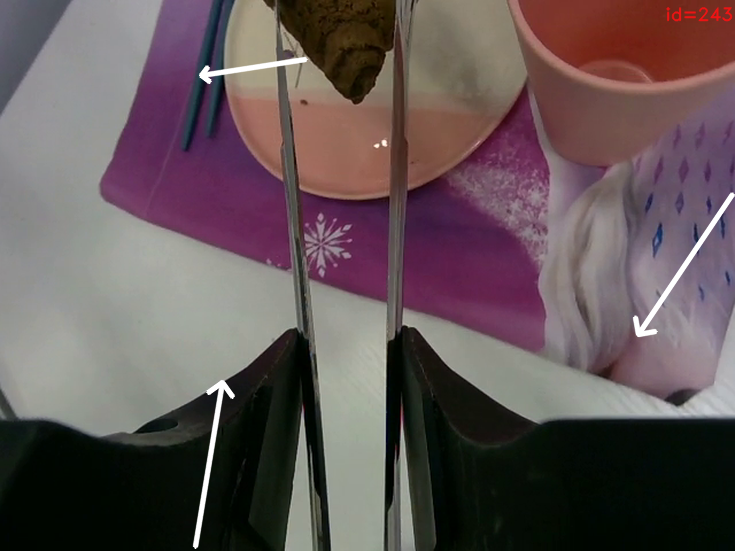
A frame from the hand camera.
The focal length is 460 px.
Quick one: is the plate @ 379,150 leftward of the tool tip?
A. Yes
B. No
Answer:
B. No
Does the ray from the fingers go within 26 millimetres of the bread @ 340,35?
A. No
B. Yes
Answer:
A. No
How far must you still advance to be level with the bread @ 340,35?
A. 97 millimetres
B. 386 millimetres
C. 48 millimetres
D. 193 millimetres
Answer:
A. 97 millimetres
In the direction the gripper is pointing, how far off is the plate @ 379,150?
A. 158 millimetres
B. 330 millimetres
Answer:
A. 158 millimetres
